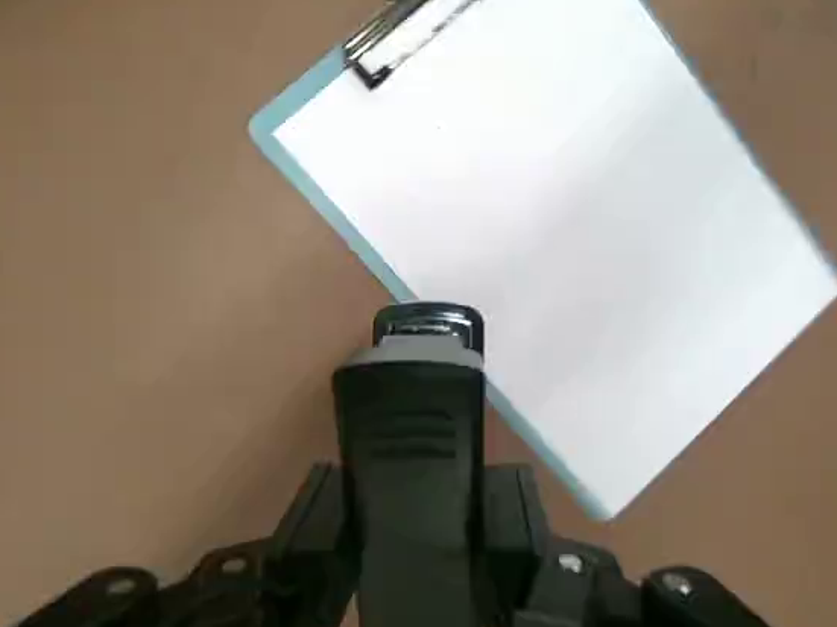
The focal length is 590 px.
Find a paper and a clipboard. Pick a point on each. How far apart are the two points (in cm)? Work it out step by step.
Paper: pixel (544, 173), depth ≈ 33.4 cm
Clipboard: pixel (605, 459), depth ≈ 35.5 cm
Gap across the image ≈ 17.3 cm
Depth gap = 35.5 - 33.4 = 2.1 cm
Distance = √(gap across the image² + depth gap²) = √(17.3² + 2.1²) = 17.4 cm
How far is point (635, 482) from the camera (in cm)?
36.0
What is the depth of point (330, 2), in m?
0.31
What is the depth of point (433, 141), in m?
0.32
